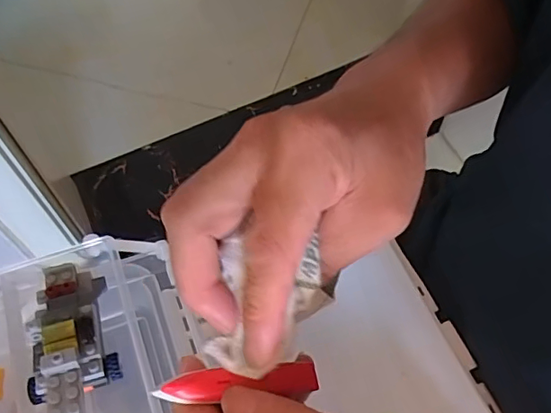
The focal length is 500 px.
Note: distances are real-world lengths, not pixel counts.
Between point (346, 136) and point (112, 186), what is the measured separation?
87.6 cm

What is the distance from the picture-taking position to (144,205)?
1020 mm

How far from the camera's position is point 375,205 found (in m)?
0.22

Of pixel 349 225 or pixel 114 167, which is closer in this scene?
pixel 349 225

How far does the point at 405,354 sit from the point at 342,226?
16.8cm

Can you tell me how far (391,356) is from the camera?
1.141 feet

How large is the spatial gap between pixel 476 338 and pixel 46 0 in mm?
1470

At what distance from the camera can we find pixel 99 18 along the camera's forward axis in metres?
1.53

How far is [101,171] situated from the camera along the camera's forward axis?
1.04 meters

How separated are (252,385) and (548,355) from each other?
0.460 ft

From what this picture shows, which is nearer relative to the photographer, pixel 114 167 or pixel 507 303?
pixel 507 303

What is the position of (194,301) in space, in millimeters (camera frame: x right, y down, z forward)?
(-35, 41, 214)

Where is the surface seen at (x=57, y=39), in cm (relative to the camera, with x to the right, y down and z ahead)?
(-65.2, -49.9, 148.6)

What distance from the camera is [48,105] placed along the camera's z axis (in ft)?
3.62

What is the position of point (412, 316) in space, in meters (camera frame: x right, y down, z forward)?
(0.094, 0.076, 0.349)

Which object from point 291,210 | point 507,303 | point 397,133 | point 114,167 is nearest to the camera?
point 291,210

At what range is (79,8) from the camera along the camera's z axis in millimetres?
1461

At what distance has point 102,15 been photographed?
1535 mm

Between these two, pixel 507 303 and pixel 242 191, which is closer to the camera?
pixel 242 191

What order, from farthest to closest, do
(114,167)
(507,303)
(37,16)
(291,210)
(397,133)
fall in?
(37,16) > (114,167) > (507,303) > (397,133) > (291,210)

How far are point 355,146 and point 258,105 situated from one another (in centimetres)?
91.5

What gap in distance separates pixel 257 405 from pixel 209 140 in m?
0.88

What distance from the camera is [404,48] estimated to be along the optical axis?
0.960 feet
